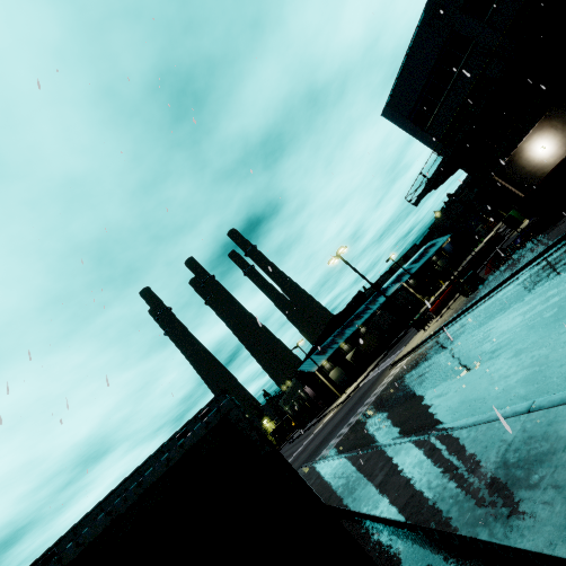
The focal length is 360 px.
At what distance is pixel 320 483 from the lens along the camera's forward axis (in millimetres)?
17083

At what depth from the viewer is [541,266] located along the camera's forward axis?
15874 mm

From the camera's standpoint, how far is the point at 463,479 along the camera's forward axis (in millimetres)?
6651

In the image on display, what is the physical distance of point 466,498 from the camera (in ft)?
20.1

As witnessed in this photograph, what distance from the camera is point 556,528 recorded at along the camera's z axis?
4.17 m

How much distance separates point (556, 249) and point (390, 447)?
1138cm

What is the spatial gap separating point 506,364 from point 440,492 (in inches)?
191

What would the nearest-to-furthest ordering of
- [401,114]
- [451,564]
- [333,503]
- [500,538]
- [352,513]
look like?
[500,538] → [451,564] → [352,513] → [333,503] → [401,114]

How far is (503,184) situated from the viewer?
89.9ft

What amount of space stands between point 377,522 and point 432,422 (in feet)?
12.7

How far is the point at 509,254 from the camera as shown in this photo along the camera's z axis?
81.1ft

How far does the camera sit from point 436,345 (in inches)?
878

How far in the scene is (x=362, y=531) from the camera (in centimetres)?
1001

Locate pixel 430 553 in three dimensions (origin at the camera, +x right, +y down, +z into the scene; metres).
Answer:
(2.67, 4.89, 6.71)

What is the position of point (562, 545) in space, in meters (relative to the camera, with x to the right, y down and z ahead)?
(2.96, 2.77, 3.94)

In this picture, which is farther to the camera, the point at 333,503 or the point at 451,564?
the point at 333,503

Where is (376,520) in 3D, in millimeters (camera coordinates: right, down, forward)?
(2269, 5764, 8955)

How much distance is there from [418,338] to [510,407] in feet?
79.7

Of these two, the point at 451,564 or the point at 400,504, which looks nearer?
the point at 451,564

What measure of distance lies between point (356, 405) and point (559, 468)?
1149 inches

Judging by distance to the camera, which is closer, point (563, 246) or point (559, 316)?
point (559, 316)

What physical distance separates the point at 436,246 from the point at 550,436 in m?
81.4

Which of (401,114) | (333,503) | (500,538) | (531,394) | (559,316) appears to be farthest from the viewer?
(401,114)
